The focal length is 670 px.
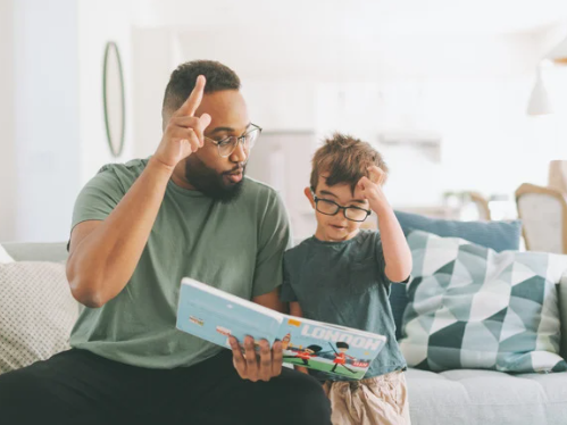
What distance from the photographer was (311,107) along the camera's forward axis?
884cm

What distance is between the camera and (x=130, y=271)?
1.26 meters

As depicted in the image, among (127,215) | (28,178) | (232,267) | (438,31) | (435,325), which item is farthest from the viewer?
(438,31)

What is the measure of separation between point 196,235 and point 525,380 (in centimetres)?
101

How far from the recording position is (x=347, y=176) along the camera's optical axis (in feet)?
4.72

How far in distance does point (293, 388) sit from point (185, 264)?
37 cm

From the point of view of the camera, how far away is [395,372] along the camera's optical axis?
58.6 inches

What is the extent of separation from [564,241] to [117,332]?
3.11 meters

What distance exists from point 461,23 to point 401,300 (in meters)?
6.28

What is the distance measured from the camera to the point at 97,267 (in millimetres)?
1233

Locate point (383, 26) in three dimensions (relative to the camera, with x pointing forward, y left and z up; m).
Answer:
(7.86, -1.17, 2.18)

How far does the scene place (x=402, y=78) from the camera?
29.9 feet

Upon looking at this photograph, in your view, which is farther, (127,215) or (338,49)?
(338,49)

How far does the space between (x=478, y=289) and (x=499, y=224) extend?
0.36 meters

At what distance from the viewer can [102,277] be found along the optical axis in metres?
1.24

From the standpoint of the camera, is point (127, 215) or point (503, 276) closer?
point (127, 215)

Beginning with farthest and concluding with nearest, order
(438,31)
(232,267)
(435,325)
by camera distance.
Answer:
(438,31) → (435,325) → (232,267)

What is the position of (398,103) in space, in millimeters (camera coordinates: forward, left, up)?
(9162, -1570, 1485)

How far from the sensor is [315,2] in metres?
6.89

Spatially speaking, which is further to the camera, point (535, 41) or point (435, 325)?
point (535, 41)

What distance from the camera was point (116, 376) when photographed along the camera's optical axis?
4.46 ft

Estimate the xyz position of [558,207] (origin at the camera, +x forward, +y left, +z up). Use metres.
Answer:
(3.87, -1.58, 0.03)

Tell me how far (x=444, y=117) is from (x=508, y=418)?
7.76m
